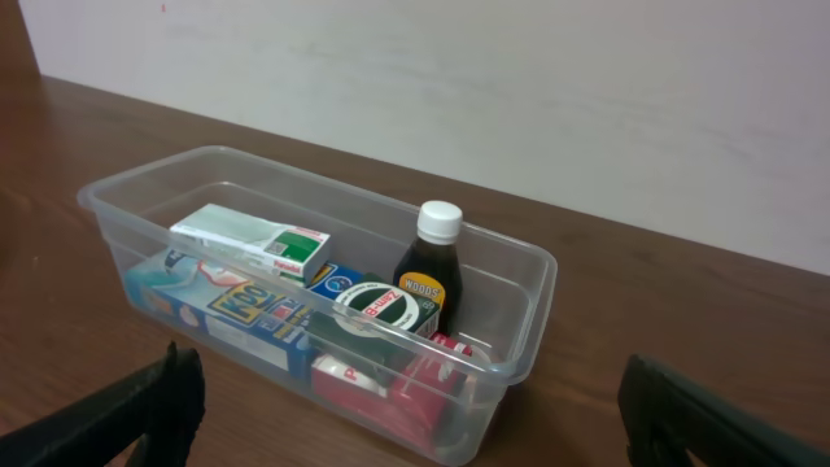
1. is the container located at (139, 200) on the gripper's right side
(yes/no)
no
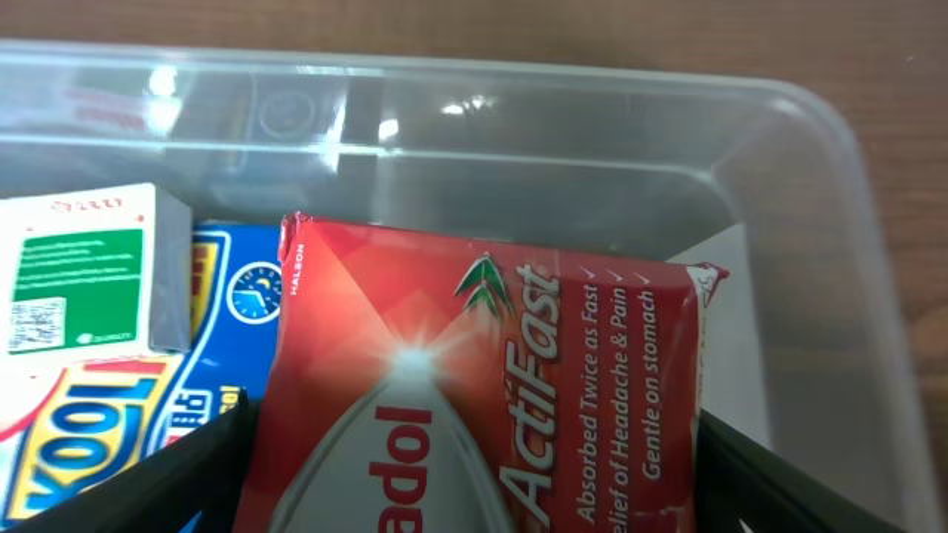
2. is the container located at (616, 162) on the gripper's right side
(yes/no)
yes
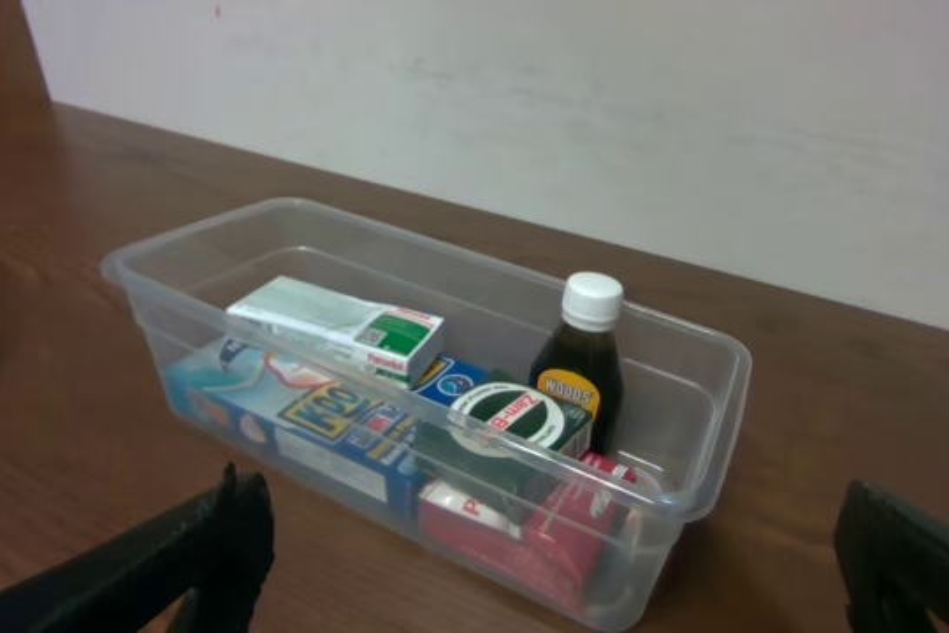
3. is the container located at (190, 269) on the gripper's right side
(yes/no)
no
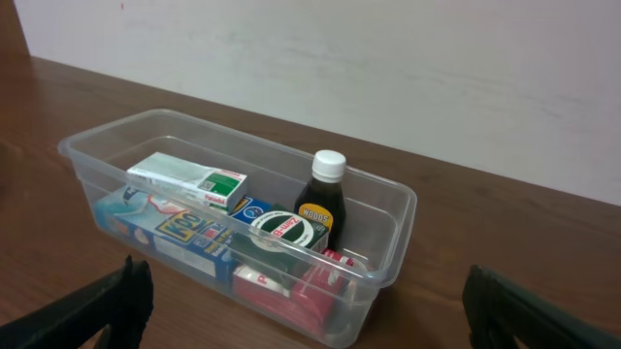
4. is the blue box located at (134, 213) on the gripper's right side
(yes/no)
no
